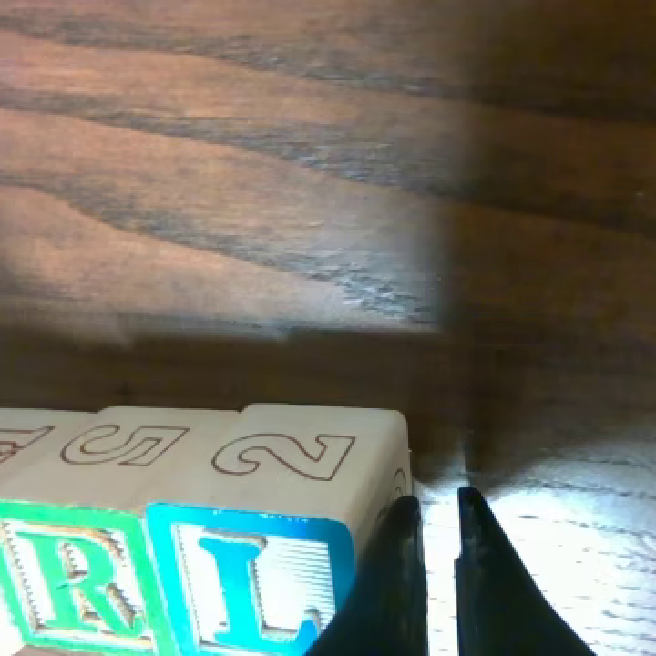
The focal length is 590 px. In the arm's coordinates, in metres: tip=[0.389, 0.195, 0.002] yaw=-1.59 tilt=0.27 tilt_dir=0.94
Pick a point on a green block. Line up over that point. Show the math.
Green block: at (68, 553)
Going straight down, the gripper lands at: (430, 501)
Gap right in the picture ~ -0.046 m
Gap up in the picture ~ 0.006 m (measured in the arm's xy plane; from this camera angle, the point appears below the landing spot)
Picture right, in the arm's axes = (cos(yaw), sin(yaw)) = (cos(-1.59), sin(-1.59)) = (-0.019, -1.000)
Picture up, in the arm's axes = (-sin(yaw), cos(yaw)) = (1.000, -0.019)
Move = gap right * picture right + gap up * picture up = -0.046 * (-0.019, -1.000) + 0.006 * (1.000, -0.019) = (0.007, 0.046) m
Target = tip + move = (0.389, 0.195) + (0.007, 0.046) = (0.396, 0.241) m
Length of the move = sqrt(0.007**2 + 0.046**2) = 0.047 m
Lined up before the move (within 0.02 m)? 0.047 >= 0.02, so no
